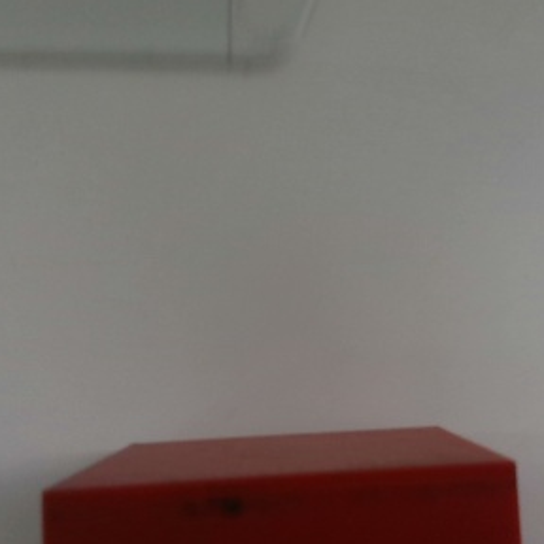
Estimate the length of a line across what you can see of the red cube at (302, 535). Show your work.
Physical size ≈ 5.8 cm
Edge pixels: (44, 535), (518, 535)
Size in pixels = 518 - 44 = 474 px
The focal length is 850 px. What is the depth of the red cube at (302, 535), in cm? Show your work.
Distance = focal length × physical size / size in pixels = 850 × 5.8 / 474 = 10.4 cm
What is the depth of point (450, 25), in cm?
15.3
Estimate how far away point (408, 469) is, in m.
0.11
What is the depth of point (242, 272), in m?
0.15
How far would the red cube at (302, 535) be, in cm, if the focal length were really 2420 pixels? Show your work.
Distance = focal length × physical size / size in pixels = 2420 × 5.8 / 474 = 29.6 cm
